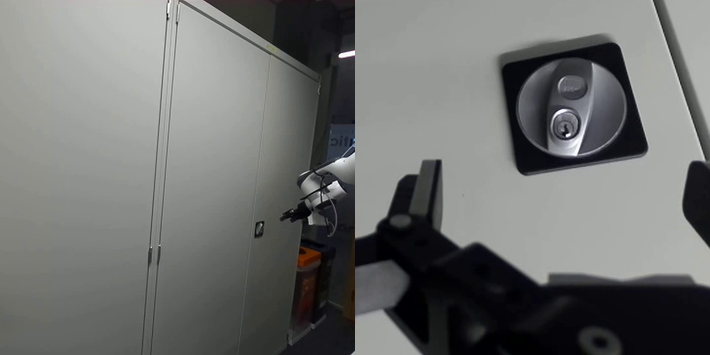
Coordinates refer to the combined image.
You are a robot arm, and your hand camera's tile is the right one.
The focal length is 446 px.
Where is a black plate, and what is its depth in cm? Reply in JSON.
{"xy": [631, 139], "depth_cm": 29.6}
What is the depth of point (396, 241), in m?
0.107
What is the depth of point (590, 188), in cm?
29.4
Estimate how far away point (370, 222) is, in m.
0.314
